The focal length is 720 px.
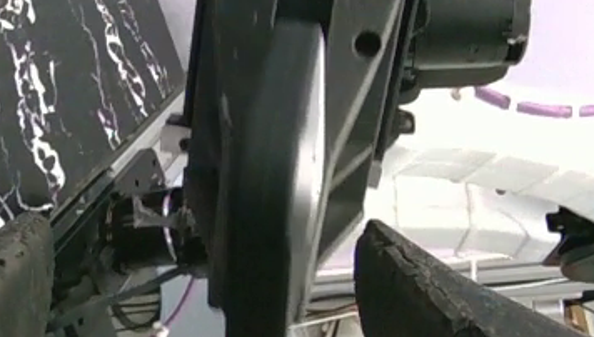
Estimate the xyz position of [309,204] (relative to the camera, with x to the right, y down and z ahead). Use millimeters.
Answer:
(2, 6, 132)

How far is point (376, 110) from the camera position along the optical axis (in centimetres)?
24.1

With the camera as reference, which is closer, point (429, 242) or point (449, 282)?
point (449, 282)

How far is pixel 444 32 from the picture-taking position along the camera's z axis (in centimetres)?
31.5

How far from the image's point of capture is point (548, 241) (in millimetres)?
503

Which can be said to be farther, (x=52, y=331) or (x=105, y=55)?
(x=105, y=55)

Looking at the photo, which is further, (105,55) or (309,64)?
(105,55)

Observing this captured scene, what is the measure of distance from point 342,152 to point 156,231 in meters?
0.33

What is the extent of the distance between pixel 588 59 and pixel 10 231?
2.267 ft

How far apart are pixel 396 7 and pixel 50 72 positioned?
0.39m

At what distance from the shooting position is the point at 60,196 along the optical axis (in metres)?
0.53

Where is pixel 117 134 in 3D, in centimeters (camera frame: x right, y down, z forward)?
(-15.7, -3.0, 61.5)

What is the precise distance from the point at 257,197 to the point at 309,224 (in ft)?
0.04

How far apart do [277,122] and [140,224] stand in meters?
0.40

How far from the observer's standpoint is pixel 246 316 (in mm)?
139

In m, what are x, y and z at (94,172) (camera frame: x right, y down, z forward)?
(-0.165, 0.003, 0.572)

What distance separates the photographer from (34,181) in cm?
49.6

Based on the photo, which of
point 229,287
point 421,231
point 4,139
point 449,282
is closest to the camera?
point 449,282

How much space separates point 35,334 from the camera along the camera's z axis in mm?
132

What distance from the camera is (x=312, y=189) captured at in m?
0.13

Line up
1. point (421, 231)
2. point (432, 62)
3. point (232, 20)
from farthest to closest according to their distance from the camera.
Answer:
point (421, 231) → point (432, 62) → point (232, 20)

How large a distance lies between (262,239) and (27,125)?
417 millimetres

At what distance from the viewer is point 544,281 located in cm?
76.5
